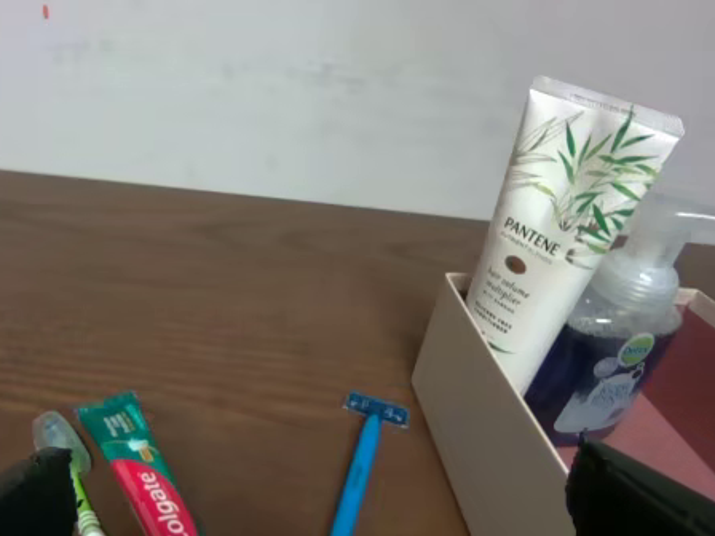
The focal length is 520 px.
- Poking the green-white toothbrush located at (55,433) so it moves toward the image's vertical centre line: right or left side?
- left
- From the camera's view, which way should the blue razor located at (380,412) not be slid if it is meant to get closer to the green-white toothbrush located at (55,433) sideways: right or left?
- right
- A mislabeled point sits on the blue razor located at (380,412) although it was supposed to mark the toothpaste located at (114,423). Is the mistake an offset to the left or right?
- right
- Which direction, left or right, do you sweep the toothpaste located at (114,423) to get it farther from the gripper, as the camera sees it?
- left
